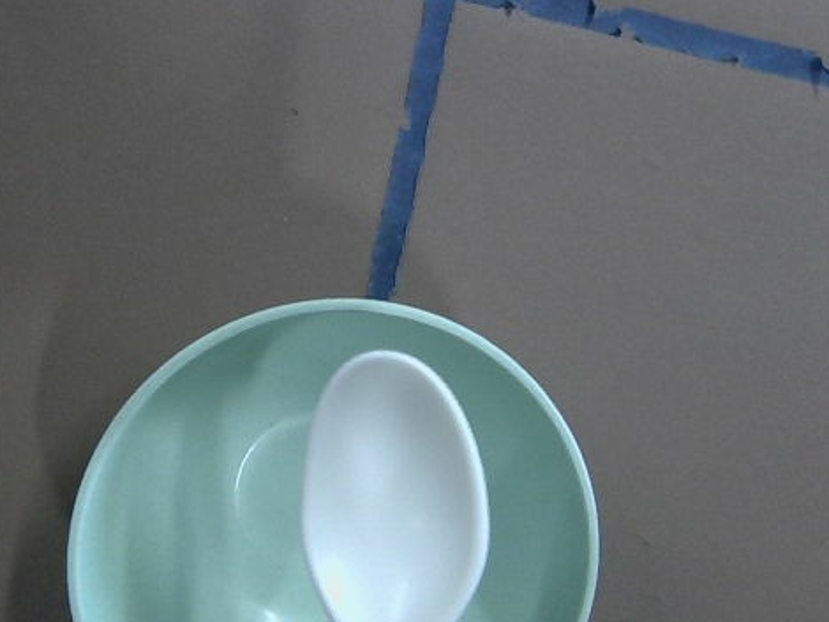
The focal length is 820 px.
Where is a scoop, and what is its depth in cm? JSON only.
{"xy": [394, 488], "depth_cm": 15.7}
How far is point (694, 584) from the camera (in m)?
0.280
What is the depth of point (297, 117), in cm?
25.2
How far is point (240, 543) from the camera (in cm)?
24.9
